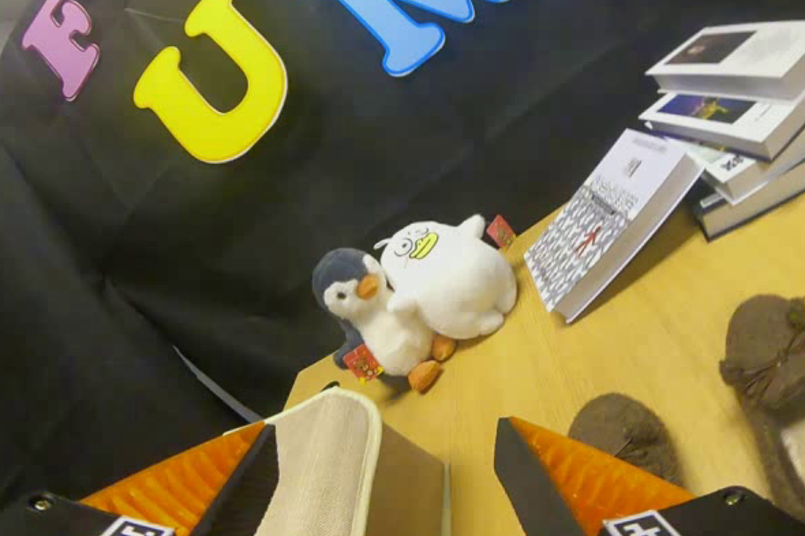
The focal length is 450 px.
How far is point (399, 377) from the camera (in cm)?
63.3
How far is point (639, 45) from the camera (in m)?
0.557
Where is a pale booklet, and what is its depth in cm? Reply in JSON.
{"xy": [639, 183], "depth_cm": 45.4}
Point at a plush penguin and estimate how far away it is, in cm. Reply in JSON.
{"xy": [354, 292], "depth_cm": 57.8}
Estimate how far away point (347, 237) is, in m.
0.827
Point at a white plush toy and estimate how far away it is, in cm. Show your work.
Location: (450, 274)
Endpoints: (394, 293), (508, 264)
Size in pixels = √((508 − 394)² + (293 − 264)²) = 118 px
Actual size ≈ 15.9 cm
Depth = focal length × actual size ÷ size in pixels = 450 × 15.9 ÷ 118 = 60.6 cm
